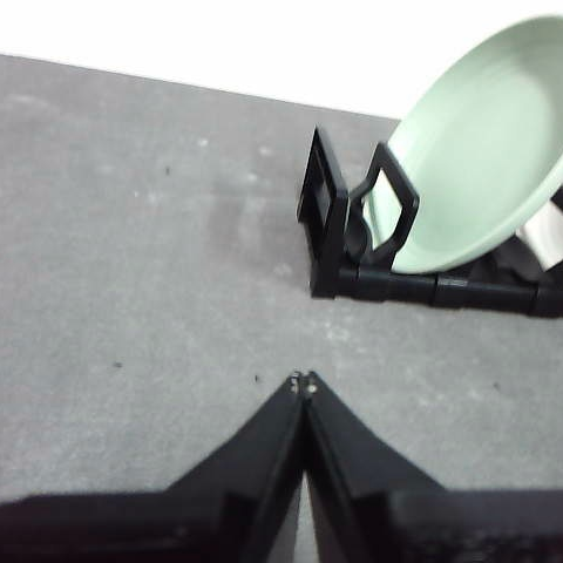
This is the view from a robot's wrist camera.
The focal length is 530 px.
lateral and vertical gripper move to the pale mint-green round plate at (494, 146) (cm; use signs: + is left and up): (-13.4, 3.0)
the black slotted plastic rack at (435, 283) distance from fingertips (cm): 25.8
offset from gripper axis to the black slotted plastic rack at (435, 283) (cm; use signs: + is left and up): (-9.3, -5.9)
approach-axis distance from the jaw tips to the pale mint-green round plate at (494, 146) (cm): 26.8
